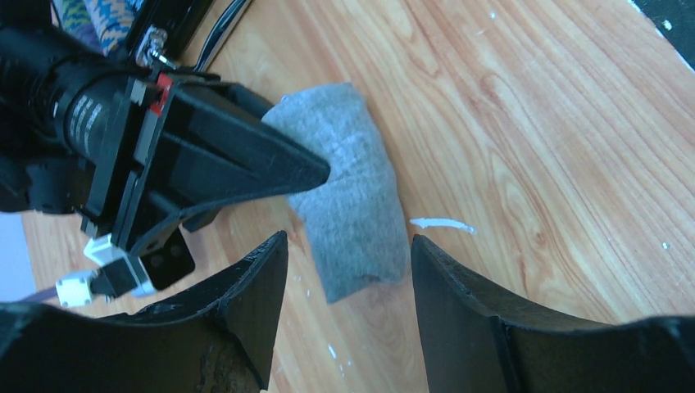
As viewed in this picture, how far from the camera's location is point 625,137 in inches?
5.35

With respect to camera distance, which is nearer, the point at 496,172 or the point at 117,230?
the point at 496,172

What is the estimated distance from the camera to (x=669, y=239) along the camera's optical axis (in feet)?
0.425

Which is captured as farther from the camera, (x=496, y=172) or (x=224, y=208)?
(x=224, y=208)

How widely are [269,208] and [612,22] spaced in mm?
207

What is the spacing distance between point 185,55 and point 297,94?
178mm

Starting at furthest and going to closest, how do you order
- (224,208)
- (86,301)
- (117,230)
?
1. (224,208)
2. (86,301)
3. (117,230)

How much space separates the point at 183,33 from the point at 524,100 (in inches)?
10.26

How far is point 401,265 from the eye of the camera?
0.173 meters

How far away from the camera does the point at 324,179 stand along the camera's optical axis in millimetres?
165

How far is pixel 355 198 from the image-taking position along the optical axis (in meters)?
0.164

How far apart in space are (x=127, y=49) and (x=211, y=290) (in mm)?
270

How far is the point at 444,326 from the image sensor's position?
0.096 metres

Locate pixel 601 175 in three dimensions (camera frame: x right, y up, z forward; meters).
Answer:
(0.099, 0.010, 0.140)

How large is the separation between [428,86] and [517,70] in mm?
42

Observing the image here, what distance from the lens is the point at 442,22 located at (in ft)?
0.573

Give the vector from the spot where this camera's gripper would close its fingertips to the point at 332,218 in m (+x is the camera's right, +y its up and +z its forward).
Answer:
(-0.009, 0.009, 0.016)

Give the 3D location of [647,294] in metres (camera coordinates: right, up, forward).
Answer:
(0.112, -0.036, 0.133)

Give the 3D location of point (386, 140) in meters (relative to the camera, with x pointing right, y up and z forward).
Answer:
(0.018, 0.033, 0.194)

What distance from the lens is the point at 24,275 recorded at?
1.690ft

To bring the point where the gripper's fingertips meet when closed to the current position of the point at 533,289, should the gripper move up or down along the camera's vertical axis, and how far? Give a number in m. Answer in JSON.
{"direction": "down", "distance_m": 0.022}

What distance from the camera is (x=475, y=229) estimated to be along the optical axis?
168 millimetres

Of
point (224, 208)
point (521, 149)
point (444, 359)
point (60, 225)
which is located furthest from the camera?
point (60, 225)

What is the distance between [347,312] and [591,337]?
178mm

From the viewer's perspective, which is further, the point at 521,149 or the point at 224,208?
the point at 224,208

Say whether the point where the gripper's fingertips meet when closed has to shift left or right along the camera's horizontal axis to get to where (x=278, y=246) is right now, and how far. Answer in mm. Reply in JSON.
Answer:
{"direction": "left", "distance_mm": 25}

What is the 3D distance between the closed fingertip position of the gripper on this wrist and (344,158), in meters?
0.041
